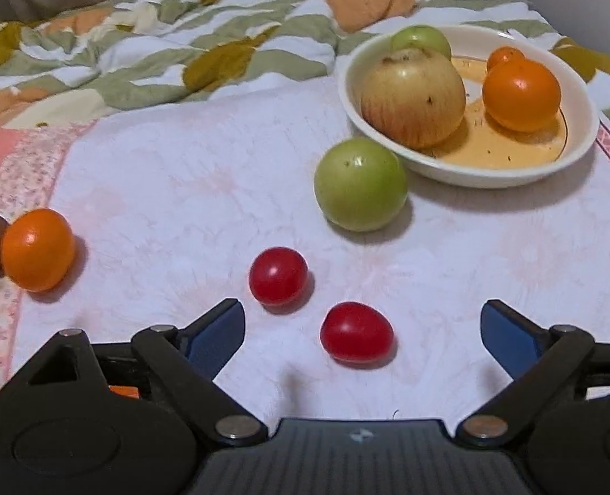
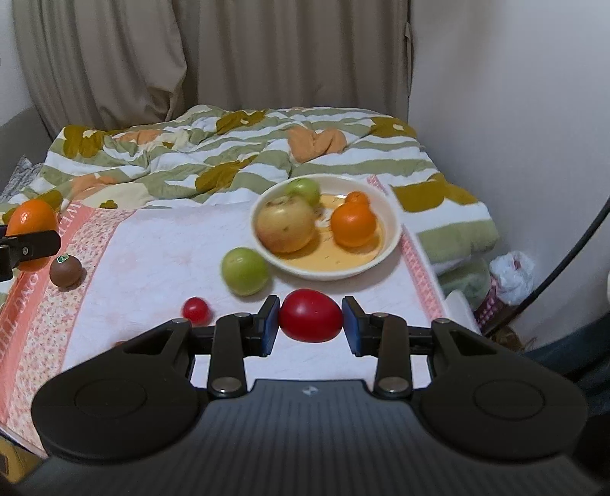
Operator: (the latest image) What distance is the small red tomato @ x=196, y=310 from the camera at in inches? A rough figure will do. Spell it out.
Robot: eleven inches
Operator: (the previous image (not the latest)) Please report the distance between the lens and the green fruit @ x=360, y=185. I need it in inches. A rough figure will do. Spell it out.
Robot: nine inches
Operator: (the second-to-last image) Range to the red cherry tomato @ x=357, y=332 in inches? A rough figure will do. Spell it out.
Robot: eight inches
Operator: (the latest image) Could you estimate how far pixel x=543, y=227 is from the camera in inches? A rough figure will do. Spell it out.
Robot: twenty-two inches
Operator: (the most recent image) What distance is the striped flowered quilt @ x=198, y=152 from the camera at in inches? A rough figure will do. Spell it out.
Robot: thirty-nine inches
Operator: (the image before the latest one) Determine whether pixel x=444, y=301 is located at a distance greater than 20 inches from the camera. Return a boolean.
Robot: false
